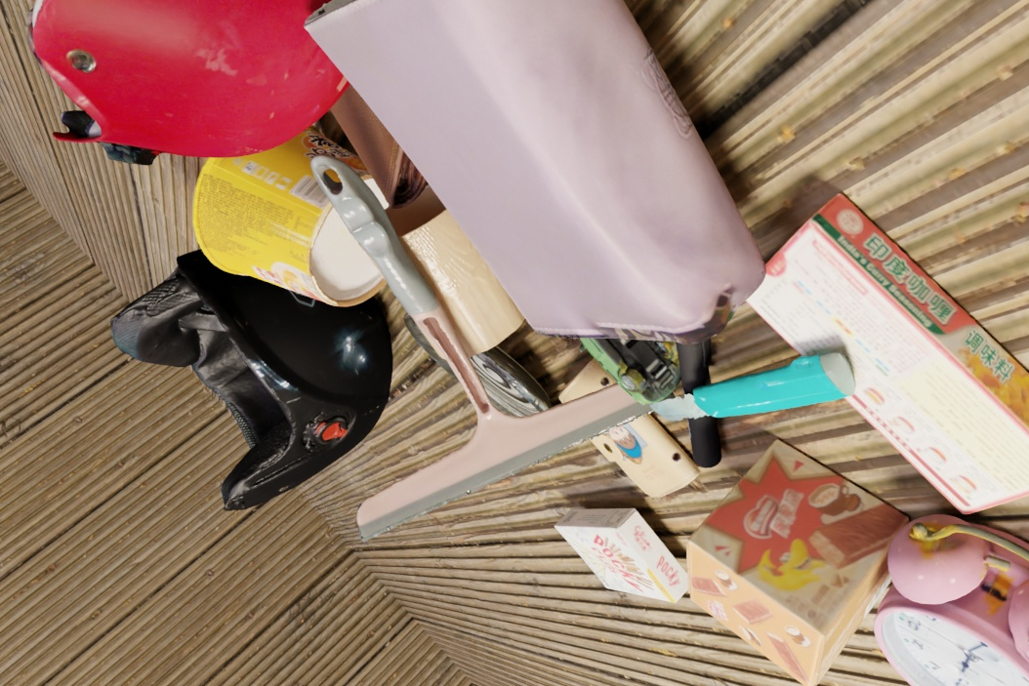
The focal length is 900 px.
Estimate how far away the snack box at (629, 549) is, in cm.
82.0
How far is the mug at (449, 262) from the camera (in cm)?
65.5
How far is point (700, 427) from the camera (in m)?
0.561
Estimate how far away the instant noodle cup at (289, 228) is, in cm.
70.2
